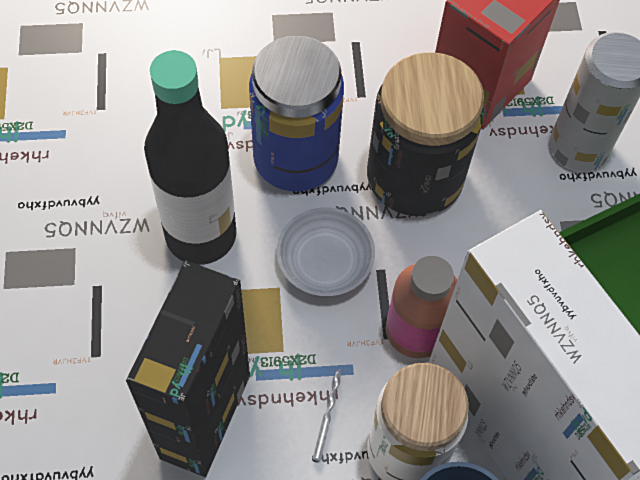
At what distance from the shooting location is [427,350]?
0.817 meters

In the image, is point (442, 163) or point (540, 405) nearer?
point (540, 405)

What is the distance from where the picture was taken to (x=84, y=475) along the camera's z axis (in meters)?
0.783

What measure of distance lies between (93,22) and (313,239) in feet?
0.994

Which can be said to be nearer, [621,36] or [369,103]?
[621,36]

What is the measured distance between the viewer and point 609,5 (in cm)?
99.4

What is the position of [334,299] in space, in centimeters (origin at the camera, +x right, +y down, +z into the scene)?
(1.2, 4.8, 85.2)

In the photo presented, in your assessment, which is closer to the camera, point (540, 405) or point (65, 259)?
point (540, 405)

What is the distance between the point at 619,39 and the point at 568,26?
178mm

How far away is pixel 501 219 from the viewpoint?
889mm

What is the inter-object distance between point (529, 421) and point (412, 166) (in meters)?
0.225

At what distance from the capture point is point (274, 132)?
0.813 m

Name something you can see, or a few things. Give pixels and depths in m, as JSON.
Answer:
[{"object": "bowl", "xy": [325, 251], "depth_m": 0.867}, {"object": "can", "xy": [598, 102], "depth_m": 0.817}]

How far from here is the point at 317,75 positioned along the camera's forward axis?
794mm

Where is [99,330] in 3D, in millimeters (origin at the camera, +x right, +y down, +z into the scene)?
(-176, 72, 835)

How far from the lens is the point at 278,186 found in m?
0.887

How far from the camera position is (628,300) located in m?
0.855

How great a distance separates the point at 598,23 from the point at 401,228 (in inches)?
11.49
